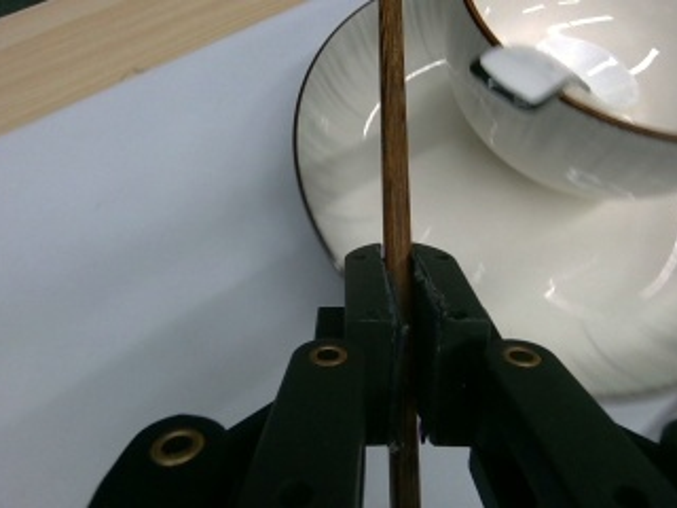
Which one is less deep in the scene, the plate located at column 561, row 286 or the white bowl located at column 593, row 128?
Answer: the white bowl
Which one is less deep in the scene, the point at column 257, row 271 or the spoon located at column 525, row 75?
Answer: the spoon located at column 525, row 75
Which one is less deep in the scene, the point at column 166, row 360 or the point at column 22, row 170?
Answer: the point at column 166, row 360
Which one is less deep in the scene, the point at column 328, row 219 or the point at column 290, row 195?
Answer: the point at column 328, row 219
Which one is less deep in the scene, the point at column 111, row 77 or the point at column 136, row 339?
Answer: the point at column 136, row 339
